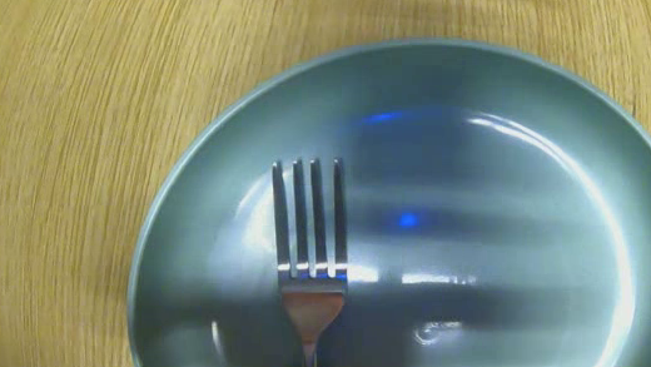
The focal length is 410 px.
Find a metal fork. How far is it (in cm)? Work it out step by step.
Location: (309, 278)
Opposite edges: (282, 296), (344, 293)
Apparent size = sqrt((344 - 282)^2 + (296 - 293)^2) = 62 px
True size ≈ 2.2 cm
Distance = focal length * true size / apparent size = 410 * 2.2 / 62 = 14.5 cm
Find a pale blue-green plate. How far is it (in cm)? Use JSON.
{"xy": [510, 328], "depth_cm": 13.6}
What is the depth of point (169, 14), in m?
0.17
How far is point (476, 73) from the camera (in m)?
0.12
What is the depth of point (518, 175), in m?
0.13
